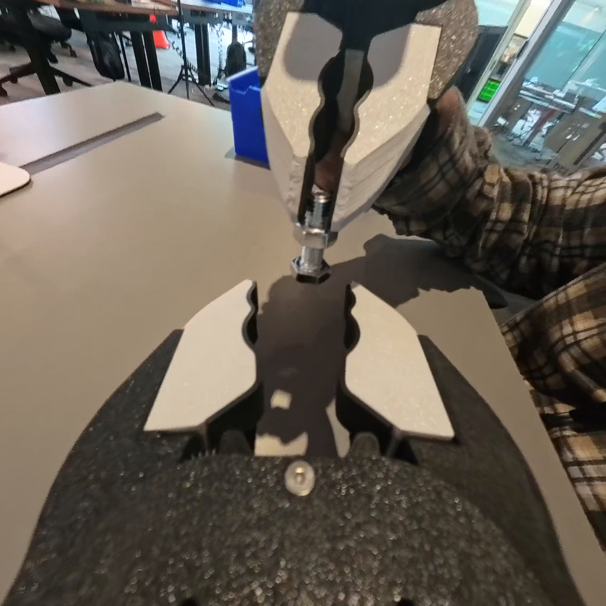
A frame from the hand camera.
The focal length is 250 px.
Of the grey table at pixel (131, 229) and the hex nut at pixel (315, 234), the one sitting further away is the grey table.
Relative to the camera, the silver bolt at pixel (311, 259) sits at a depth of 0.11 m.
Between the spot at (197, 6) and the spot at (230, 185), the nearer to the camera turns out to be the spot at (230, 185).
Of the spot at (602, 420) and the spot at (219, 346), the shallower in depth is the spot at (219, 346).
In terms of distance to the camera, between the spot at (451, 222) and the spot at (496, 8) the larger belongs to the spot at (496, 8).
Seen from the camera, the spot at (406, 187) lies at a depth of 0.22 m.
